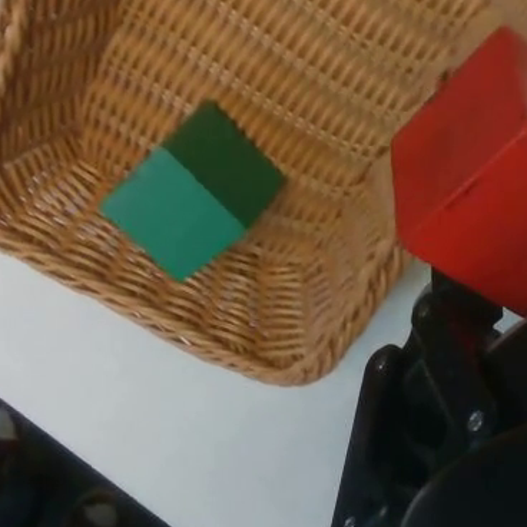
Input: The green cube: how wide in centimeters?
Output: 6.7 cm.
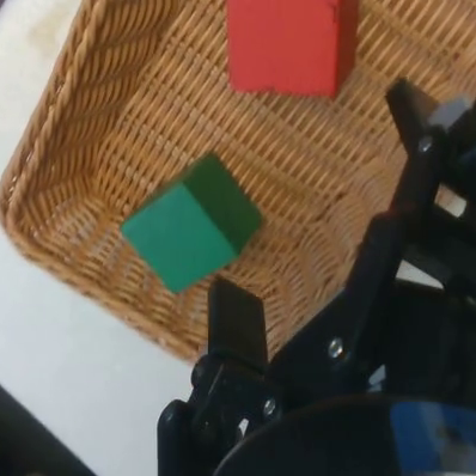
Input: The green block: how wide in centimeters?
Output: 6.5 cm.
